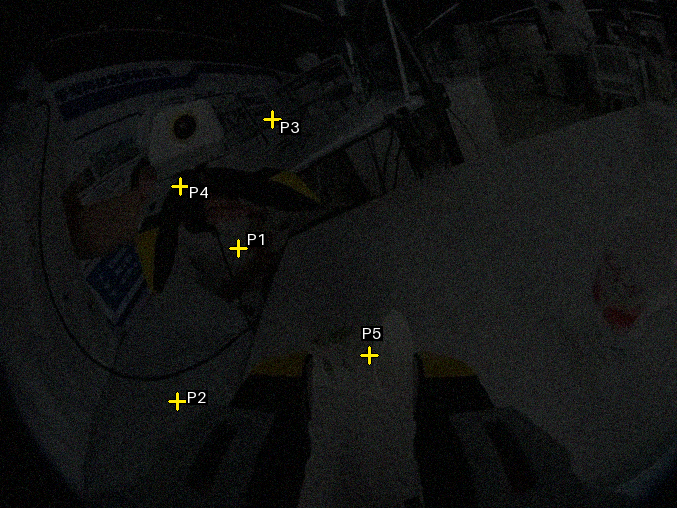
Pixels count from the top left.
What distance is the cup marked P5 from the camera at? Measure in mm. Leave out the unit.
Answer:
155
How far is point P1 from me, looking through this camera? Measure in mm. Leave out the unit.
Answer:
923
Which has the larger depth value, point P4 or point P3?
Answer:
point P3
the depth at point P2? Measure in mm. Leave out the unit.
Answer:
213
